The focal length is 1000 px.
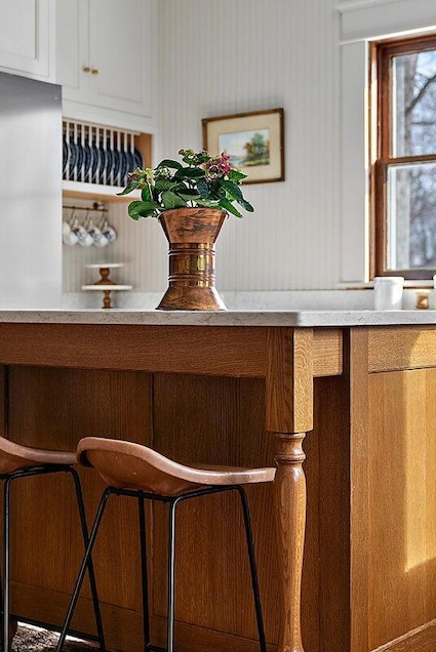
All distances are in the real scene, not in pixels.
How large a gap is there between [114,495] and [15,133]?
1.99 m

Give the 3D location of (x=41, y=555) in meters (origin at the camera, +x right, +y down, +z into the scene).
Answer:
(-0.49, 0.64, 2.82)

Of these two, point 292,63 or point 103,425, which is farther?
point 292,63

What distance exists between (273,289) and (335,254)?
40 centimetres

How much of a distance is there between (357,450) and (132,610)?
792 mm

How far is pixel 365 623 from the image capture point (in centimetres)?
221

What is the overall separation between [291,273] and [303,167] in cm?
51

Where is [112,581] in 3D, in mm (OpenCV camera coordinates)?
(-275, 663, 2626)

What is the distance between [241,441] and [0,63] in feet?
7.82

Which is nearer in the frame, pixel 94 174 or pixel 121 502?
pixel 121 502

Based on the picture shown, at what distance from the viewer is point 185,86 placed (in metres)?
5.25

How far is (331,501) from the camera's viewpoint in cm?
220

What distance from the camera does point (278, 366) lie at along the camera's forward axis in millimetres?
2012

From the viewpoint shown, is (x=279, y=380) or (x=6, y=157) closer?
(x=279, y=380)

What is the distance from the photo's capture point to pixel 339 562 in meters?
2.18

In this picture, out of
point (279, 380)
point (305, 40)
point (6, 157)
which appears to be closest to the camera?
point (279, 380)

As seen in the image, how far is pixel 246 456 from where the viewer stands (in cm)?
236

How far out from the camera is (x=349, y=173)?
4631 mm

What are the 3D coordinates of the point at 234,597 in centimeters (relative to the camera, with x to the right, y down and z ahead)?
(4, 63, 238)

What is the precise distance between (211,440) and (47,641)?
0.93m

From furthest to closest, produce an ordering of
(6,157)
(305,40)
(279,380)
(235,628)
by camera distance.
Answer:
1. (305,40)
2. (6,157)
3. (235,628)
4. (279,380)

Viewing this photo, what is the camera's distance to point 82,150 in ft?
16.2

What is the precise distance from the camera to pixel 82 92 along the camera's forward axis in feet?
16.0
